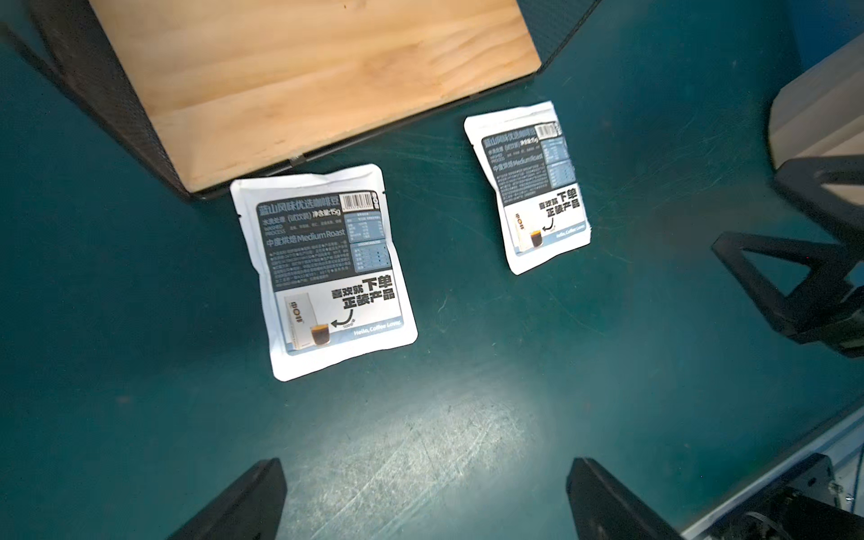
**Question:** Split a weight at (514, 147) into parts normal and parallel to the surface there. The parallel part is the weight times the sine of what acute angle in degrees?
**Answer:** 1

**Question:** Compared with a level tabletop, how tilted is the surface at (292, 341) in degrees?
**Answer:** 7

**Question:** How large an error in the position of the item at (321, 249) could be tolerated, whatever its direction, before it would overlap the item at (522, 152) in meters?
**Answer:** 0.077

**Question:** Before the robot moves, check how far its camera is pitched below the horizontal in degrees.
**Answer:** 72

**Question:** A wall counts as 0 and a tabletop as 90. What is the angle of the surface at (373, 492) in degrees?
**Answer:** 90

